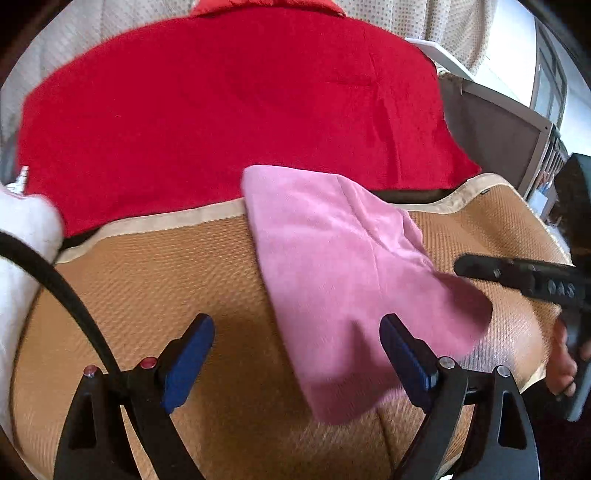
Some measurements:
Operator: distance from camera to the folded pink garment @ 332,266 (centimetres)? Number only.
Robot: 18.2
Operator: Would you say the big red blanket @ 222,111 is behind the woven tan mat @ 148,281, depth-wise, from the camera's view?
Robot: Yes
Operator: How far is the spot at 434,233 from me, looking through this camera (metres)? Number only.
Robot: 0.381
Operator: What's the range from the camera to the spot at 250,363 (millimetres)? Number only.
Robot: 193
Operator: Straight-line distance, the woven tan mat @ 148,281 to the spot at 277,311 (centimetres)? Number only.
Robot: 18.6
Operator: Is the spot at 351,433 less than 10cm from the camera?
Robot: No
